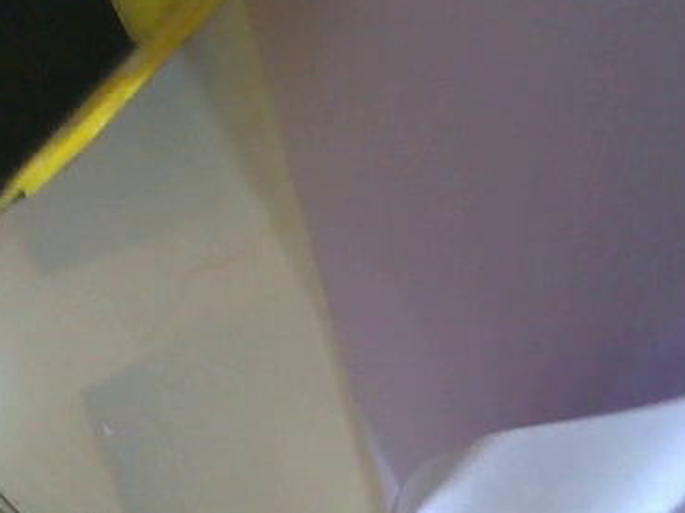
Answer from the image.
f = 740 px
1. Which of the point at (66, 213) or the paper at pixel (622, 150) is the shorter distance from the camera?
The paper at pixel (622, 150), I think.
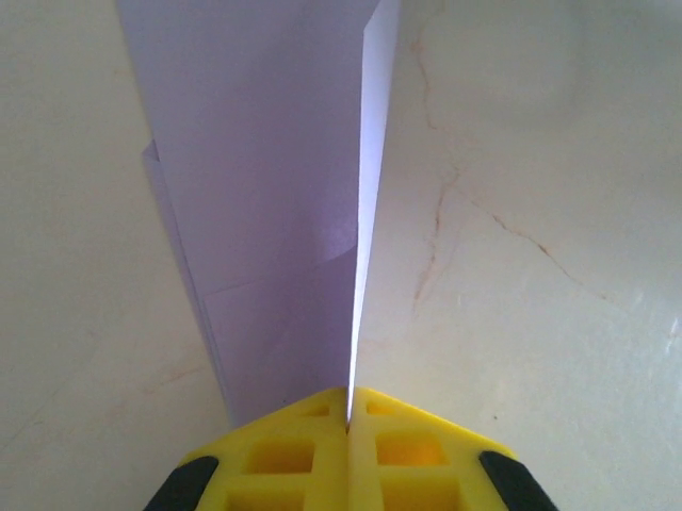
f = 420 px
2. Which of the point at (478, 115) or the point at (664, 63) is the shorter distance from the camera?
The point at (478, 115), I think.
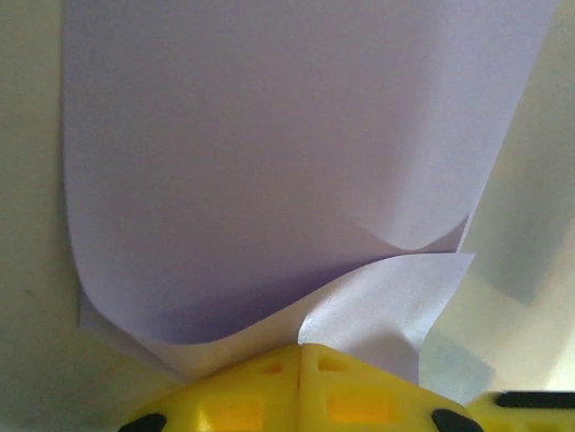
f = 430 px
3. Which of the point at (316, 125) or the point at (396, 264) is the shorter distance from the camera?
The point at (316, 125), I think.
